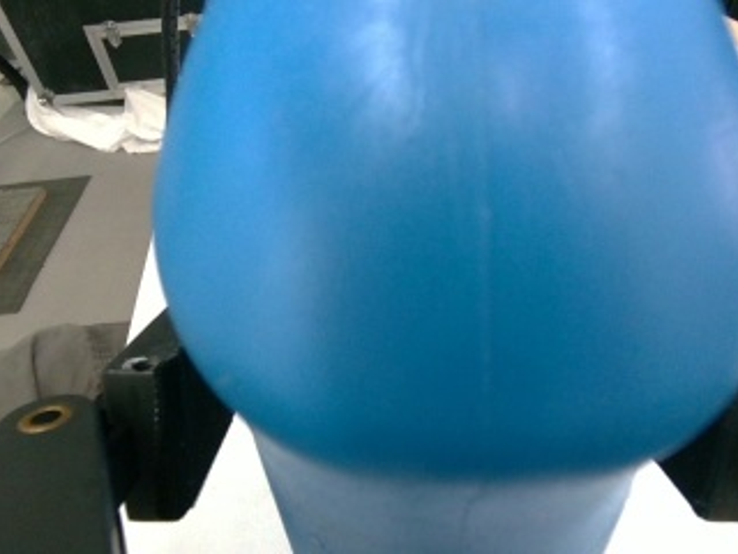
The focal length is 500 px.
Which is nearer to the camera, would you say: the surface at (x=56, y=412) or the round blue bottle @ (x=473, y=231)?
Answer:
The round blue bottle @ (x=473, y=231).
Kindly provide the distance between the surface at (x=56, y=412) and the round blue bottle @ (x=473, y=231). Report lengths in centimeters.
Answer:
6.1 centimeters.
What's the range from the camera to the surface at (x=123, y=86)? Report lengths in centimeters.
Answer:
178.9 centimeters.
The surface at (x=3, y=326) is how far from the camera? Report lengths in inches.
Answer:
46.2 inches.
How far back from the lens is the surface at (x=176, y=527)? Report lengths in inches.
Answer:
7.0 inches.
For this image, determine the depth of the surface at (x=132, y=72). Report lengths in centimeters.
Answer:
176.3 centimeters.
